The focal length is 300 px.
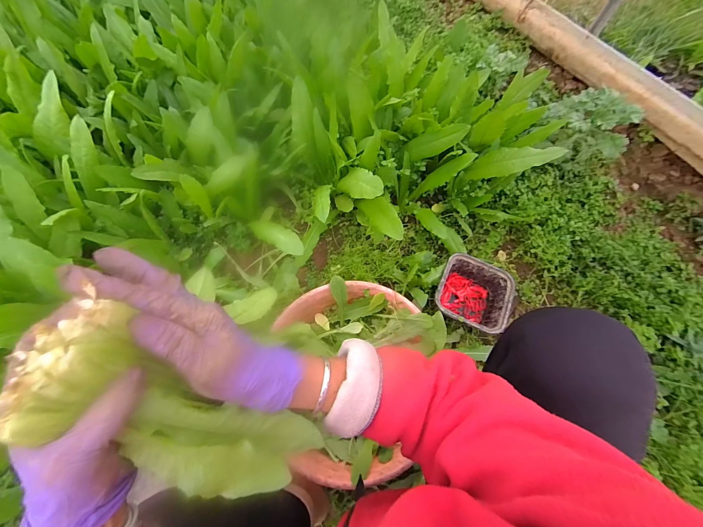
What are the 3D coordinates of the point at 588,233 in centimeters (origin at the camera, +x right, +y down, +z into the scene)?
(62.0, -7.9, 78.2)

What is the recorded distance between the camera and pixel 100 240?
2.128 feet

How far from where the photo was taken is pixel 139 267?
240 millimetres

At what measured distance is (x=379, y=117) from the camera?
729 millimetres

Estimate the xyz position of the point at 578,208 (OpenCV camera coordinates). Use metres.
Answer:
(0.601, -0.146, 0.793)

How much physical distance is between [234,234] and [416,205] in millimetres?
460

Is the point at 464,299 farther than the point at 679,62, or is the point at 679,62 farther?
the point at 679,62

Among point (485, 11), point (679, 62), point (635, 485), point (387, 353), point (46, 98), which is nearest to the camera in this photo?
point (635, 485)

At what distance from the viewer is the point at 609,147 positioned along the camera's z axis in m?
0.66

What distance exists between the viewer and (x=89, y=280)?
203 mm

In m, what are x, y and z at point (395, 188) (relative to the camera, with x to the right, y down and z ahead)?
(0.118, -0.199, 0.797)

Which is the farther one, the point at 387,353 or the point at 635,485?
the point at 387,353

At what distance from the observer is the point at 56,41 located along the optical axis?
0.76 meters

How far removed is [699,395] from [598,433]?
59.2 centimetres

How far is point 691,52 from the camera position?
3.415ft

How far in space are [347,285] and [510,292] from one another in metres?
0.39

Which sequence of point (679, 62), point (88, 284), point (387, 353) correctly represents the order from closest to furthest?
1. point (88, 284)
2. point (387, 353)
3. point (679, 62)

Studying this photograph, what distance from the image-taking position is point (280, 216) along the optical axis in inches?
32.00

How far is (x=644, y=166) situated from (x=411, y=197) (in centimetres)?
65.6

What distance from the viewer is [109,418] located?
18.0cm

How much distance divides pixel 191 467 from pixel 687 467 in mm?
899

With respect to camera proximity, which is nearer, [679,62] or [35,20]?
[35,20]

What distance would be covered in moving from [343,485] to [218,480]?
38.0 centimetres
